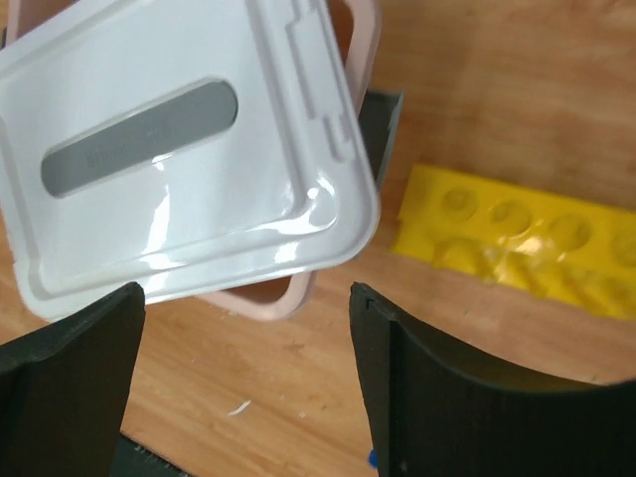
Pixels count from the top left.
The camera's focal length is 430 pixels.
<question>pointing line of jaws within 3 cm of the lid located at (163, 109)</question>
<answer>no</answer>
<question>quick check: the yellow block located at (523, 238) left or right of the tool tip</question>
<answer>right</answer>
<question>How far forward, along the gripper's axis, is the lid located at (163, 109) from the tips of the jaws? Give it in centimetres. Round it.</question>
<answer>15 cm</answer>
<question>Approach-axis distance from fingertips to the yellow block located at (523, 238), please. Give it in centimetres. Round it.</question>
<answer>9 cm</answer>
